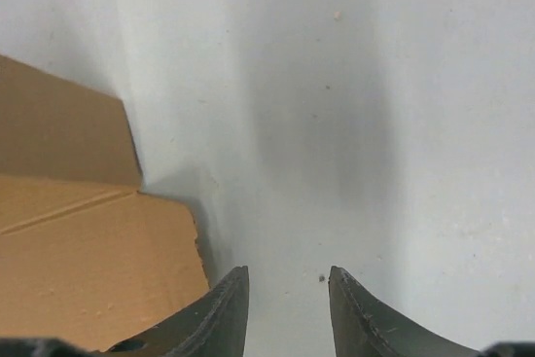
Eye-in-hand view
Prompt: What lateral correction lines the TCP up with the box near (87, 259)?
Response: 0.118 meters to the left

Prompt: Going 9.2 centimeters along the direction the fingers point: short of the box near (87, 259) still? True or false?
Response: false

